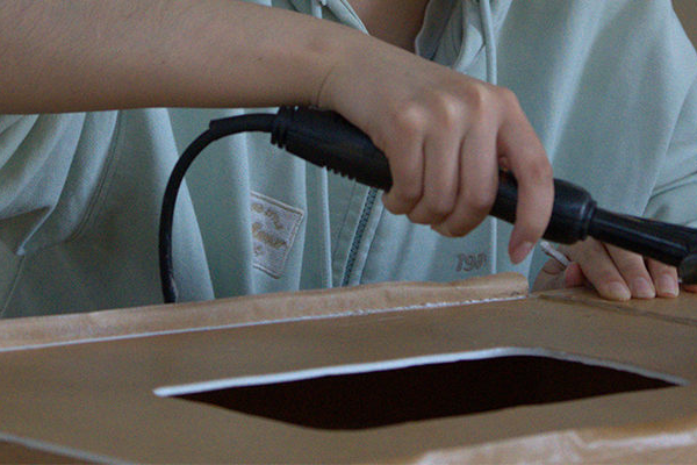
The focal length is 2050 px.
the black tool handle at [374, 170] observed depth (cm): 96.4
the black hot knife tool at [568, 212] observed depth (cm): 98.1
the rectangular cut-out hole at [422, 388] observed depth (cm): 96.1
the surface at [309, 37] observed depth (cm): 98.9
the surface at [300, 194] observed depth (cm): 135.0
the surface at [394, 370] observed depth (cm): 93.7
